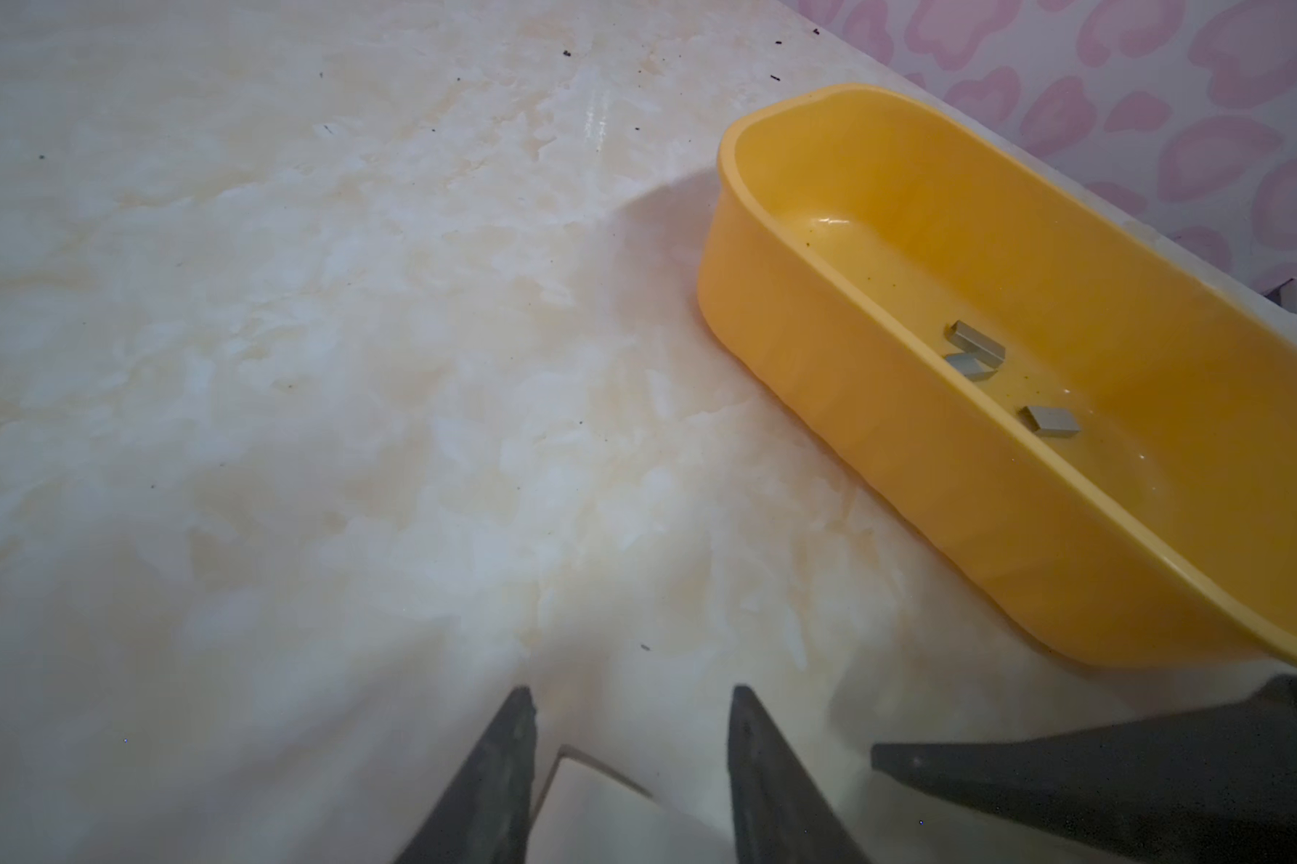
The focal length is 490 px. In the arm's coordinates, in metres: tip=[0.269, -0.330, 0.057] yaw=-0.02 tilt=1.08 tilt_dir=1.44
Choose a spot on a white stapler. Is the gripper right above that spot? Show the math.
White stapler: pixel (606, 815)
Going straight down, the gripper lands at: (587, 740)
Error right in the image ≈ 0.004 m
Error up in the image ≈ -0.015 m
Image right, in the arm's axes = (cos(yaw), sin(yaw)) = (cos(-0.02), sin(-0.02)) = (1.000, -0.020)
Image up, in the arm's axes = (-sin(yaw), cos(yaw)) = (0.020, 1.000)
Move = error right · image right + error up · image up = 0.004 · (1.000, -0.020) + (-0.015) · (0.020, 1.000) = (0.004, -0.015) m
New position = tip + move = (0.269, -0.330) + (0.004, -0.015) = (0.273, -0.345) m
Distance to move = √(0.004² + (-0.015)²) = 0.016 m
Lined up (within 0.02 m)? 0.016 < 0.02, so yes
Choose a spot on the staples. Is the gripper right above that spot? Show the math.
Staples: pixel (976, 351)
Going straight down, the gripper lands at: (587, 740)
Error right in the image ≈ 0.189 m
Error up in the image ≈ 0.160 m
Image right, in the arm's axes = (cos(yaw), sin(yaw)) = (cos(-0.02), sin(-0.02)) = (1.000, -0.020)
Image up, in the arm's axes = (-sin(yaw), cos(yaw)) = (0.020, 1.000)
Move = error right · image right + error up · image up = 0.189 · (1.000, -0.020) + 0.160 · (0.020, 1.000) = (0.192, 0.156) m
New position = tip + move = (0.269, -0.330) + (0.192, 0.156) = (0.461, -0.174) m
Distance to move = √(0.192² + 0.156²) = 0.247 m
Lined up (within 0.02 m)? 0.247 ≥ 0.02, so no
